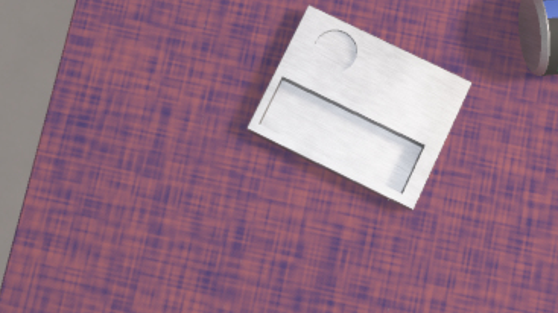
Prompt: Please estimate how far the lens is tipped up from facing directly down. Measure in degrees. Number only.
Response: 5

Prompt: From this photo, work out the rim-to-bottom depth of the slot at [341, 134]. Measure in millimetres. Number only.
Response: 19

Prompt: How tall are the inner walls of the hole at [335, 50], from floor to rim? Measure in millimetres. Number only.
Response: 6

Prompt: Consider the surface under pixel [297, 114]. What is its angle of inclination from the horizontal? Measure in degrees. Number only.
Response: 0

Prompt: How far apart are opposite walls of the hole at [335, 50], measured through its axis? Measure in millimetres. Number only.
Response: 33

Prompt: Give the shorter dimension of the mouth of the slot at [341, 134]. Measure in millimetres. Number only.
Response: 41

